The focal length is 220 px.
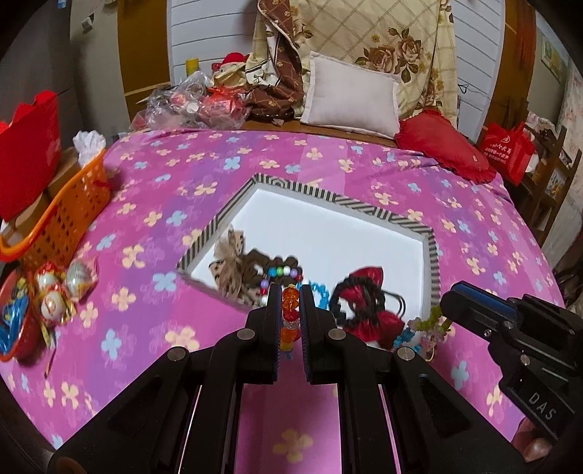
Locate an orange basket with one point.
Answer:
[69,208]

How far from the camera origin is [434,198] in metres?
0.45

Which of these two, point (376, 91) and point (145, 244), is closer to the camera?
point (145, 244)

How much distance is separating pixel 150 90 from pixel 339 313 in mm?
1335

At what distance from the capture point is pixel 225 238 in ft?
0.99

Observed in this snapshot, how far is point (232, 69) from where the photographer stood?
0.73m

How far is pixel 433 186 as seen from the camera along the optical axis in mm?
493

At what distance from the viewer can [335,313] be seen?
0.25 metres

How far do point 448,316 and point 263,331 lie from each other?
4.34 inches

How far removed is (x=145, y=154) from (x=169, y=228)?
32.8cm

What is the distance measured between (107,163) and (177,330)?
0.54 m

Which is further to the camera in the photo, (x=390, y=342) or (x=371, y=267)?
(x=371, y=267)

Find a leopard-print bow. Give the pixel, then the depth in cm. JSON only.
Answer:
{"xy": [230, 266], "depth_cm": 25.2}

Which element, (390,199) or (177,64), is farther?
(177,64)

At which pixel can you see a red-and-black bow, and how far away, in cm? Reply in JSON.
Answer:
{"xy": [364, 292], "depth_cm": 25.3}

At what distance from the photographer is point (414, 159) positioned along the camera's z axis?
0.52 m

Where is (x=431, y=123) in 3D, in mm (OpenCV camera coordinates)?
(569, -460, 675)

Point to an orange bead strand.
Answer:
(290,305)

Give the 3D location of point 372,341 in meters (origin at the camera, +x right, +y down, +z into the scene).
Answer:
(0.098, 0.119, 0.228)

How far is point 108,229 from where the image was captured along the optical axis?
33.5 centimetres

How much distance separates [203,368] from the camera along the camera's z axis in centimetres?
6.2
